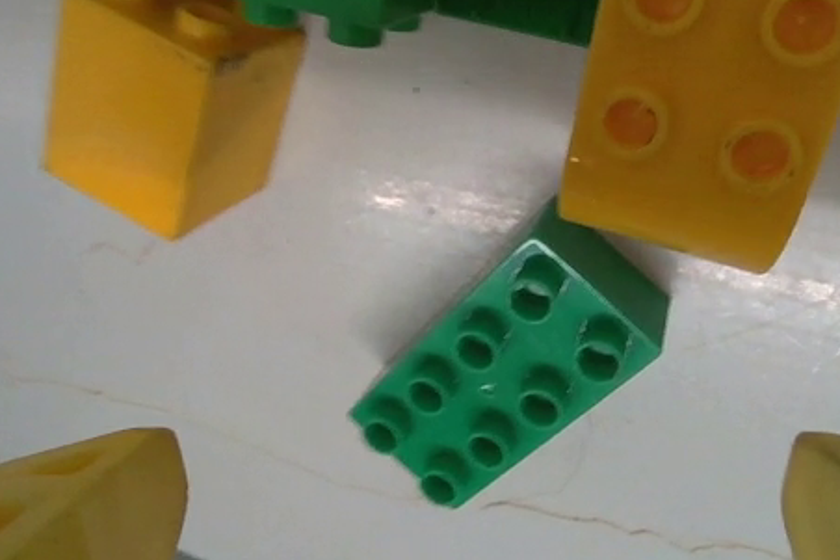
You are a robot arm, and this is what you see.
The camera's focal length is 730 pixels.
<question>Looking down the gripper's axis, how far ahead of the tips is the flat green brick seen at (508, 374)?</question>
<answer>4.2 centimeters</answer>
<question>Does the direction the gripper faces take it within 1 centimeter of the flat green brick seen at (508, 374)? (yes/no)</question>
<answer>No</answer>
